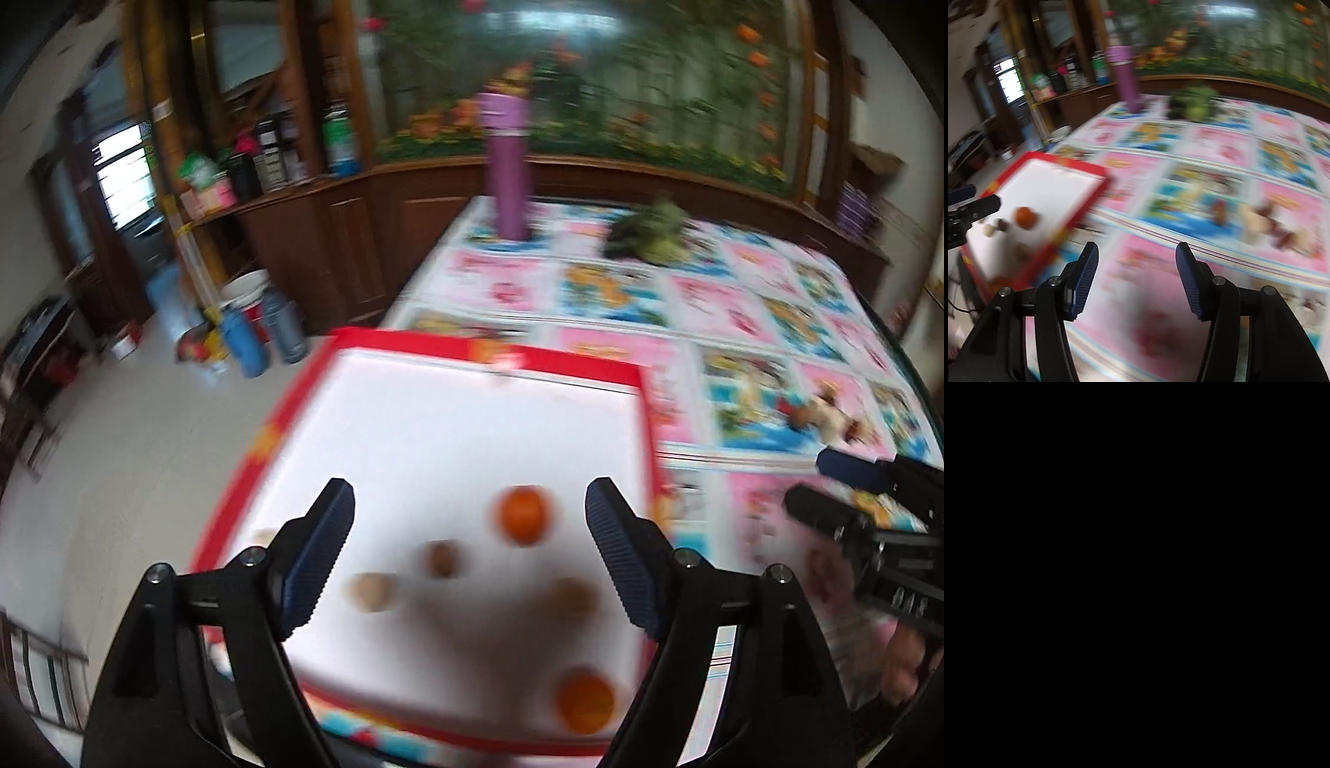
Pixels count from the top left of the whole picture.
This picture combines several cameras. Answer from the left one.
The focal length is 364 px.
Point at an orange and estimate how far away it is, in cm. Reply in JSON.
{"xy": [523, 522], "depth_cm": 16.9}
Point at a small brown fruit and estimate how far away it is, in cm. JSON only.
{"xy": [443, 559], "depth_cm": 17.7}
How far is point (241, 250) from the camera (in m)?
1.611
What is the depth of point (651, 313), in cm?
33.8
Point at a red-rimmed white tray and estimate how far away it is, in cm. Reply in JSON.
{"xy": [489, 354], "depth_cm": 26.9}
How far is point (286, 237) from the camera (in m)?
1.243
